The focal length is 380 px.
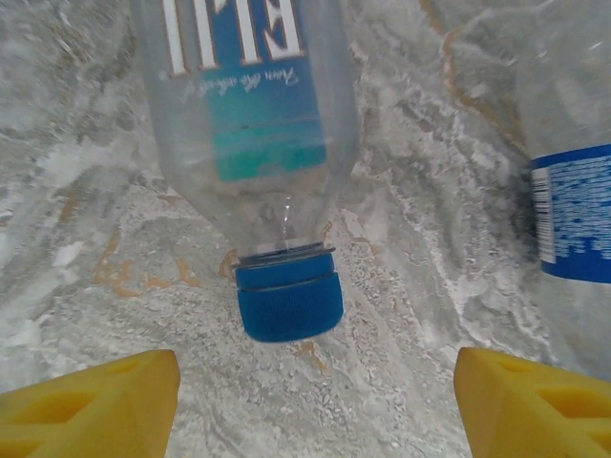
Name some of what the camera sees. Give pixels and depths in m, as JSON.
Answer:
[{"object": "grey-veined marble table", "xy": [430, 316], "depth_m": 0.147}]

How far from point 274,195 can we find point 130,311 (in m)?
0.08

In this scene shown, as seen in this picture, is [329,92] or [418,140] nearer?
[329,92]

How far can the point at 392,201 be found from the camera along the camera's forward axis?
14.7cm

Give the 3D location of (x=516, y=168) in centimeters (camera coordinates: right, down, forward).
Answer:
(8.5, -2.5, 15.3)

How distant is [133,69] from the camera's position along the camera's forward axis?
0.14 metres

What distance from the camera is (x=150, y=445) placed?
0.258 feet

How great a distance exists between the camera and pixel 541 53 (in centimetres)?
12.7

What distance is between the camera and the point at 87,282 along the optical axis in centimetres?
13.5

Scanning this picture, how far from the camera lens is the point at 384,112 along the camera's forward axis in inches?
5.83

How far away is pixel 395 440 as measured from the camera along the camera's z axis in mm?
145

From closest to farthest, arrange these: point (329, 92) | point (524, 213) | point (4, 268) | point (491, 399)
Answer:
point (491, 399)
point (329, 92)
point (4, 268)
point (524, 213)

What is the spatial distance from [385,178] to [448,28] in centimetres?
6.9

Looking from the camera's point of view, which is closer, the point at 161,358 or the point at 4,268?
the point at 161,358

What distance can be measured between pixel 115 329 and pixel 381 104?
0.432 ft

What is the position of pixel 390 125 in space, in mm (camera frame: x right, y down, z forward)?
(32, -41, 148)

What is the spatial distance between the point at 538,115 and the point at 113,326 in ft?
0.55

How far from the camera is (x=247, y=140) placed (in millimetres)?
94
